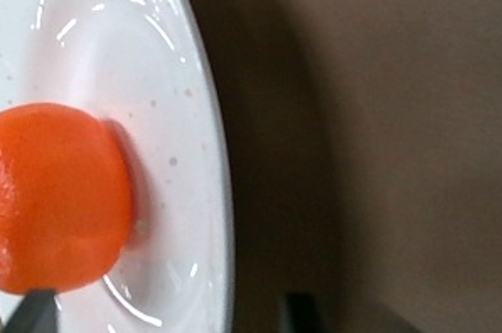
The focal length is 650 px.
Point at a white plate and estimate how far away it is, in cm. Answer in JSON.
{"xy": [85, 26], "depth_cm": 27.9}
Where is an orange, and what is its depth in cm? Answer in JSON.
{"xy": [44, 187], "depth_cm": 22.8}
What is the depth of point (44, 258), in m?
0.229
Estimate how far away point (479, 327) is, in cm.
14.1
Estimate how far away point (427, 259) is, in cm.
15.1
